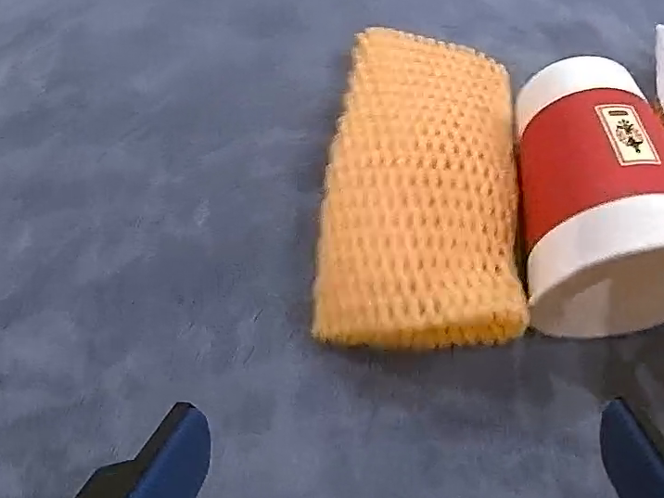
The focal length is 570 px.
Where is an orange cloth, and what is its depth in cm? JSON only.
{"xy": [416, 244], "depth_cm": 17.7}
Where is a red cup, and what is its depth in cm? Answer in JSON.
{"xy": [628, 249], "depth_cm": 15.1}
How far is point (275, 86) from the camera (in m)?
0.223
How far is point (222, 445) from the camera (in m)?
0.160
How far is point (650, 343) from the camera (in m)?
0.204
